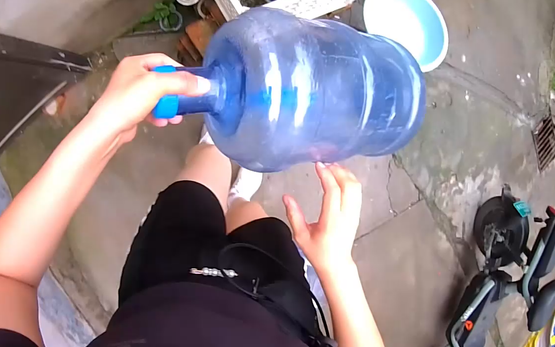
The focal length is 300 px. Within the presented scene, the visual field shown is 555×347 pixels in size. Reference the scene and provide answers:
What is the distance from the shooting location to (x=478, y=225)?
158.5cm

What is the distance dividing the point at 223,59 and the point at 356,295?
34.4 centimetres

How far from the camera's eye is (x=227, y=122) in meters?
0.320

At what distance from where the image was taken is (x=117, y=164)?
4.348ft

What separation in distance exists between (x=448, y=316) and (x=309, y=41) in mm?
2258

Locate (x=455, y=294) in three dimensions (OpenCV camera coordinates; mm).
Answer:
(1267, 824, 1737)

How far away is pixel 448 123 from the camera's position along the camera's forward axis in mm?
1462

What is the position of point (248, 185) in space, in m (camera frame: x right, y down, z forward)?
(-0.130, 0.055, 1.348)

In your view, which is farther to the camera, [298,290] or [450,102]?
[450,102]

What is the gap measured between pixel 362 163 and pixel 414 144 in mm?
318

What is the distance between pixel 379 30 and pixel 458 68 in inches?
30.33

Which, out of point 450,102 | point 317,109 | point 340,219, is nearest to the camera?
point 317,109

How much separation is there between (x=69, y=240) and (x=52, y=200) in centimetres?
152.7

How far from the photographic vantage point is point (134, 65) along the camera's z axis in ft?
0.861

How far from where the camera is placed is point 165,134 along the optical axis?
4.592 ft

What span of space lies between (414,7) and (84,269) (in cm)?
211.6

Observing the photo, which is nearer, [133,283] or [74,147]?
[74,147]

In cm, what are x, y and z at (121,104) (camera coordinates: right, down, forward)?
(-13.8, -6.3, 24.1)

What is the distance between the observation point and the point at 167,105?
27.9 cm

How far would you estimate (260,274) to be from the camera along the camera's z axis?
454mm

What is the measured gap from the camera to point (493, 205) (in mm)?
1580

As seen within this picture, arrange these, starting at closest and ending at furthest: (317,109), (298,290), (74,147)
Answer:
(74,147) → (317,109) → (298,290)

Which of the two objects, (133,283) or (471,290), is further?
(471,290)
